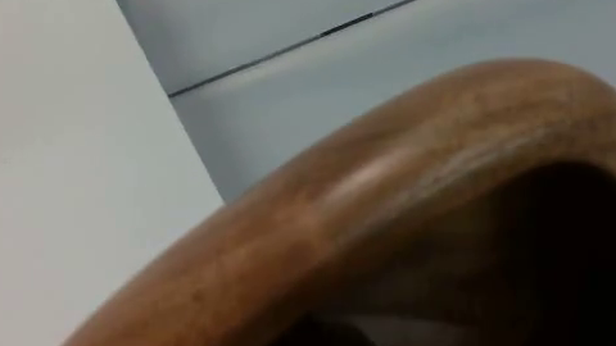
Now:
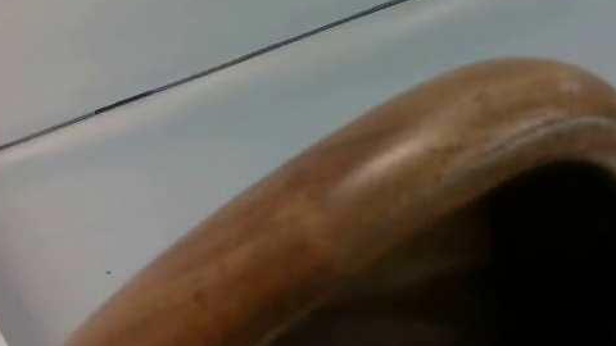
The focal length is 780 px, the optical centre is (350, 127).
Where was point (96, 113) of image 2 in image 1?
[322, 36]
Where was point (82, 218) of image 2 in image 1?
[311, 135]
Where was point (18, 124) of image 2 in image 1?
[253, 45]
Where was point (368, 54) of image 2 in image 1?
out of view
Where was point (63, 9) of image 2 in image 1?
out of view
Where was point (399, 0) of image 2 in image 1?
out of view
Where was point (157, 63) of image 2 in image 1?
out of view
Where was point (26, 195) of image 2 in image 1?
[261, 112]
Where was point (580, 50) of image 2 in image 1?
out of view
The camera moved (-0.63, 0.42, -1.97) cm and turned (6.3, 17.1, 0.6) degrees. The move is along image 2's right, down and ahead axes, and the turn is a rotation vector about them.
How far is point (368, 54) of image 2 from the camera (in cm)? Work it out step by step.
Match in image 1: out of view, so can't triangulate
Estimated depth ~ 49.9 cm
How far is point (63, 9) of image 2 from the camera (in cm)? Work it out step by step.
Match in image 1: out of view, so can't triangulate
Estimated depth ~ 51.1 cm
